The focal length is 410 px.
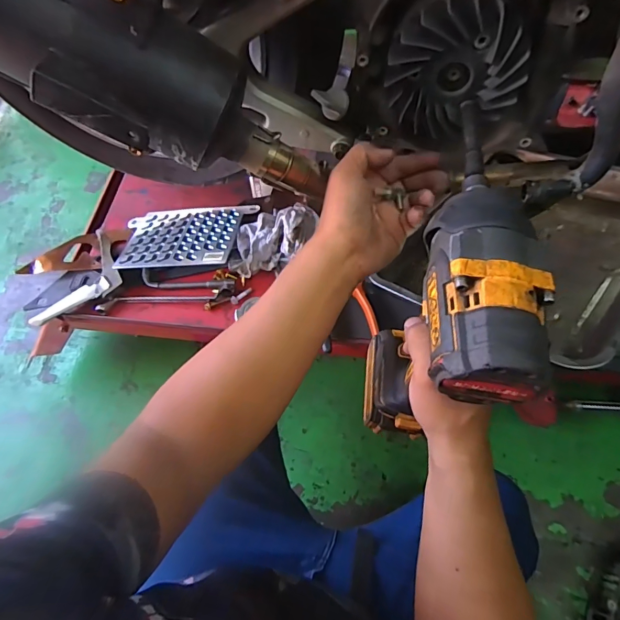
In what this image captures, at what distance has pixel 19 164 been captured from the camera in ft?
4.616

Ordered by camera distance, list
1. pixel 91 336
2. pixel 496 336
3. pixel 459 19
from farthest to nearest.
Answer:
pixel 91 336 > pixel 459 19 > pixel 496 336

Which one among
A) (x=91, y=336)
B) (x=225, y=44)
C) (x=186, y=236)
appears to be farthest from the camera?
(x=91, y=336)

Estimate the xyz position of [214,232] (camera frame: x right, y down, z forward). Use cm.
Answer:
(-14.8, -12.1, 64.6)

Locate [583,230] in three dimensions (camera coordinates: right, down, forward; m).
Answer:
(0.401, -0.116, 0.607)

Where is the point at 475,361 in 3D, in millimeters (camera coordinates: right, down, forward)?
(98, 30, 246)

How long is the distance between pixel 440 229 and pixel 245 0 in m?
0.249

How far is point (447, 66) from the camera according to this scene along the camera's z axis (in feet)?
1.218

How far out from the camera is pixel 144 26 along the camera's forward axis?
0.970 feet

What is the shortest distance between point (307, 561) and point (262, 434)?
25.7 cm

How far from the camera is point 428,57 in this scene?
1.176 ft

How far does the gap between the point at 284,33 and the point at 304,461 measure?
0.793m

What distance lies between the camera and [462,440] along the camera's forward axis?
0.325 m

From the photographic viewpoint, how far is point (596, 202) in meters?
0.629

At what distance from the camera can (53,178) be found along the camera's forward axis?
137.7cm

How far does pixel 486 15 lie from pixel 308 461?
0.830 meters

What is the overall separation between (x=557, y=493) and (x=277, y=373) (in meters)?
0.816

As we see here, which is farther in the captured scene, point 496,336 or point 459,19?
point 459,19

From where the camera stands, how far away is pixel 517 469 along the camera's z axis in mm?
900

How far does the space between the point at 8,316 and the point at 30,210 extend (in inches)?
14.16

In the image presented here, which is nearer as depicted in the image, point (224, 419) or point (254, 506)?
point (224, 419)

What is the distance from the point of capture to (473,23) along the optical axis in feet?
1.098

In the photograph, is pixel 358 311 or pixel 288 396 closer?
pixel 288 396
